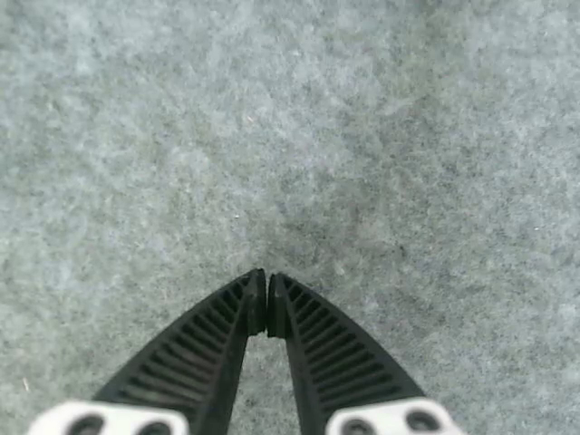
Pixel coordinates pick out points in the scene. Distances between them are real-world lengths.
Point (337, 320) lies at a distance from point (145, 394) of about 1.9 in.
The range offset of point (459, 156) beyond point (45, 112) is 0.8 in.
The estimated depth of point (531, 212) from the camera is 6.1 in.
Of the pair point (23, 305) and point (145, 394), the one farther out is point (23, 305).
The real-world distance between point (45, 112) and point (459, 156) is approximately 5.5 in.
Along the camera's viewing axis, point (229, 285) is 4.6 in out.
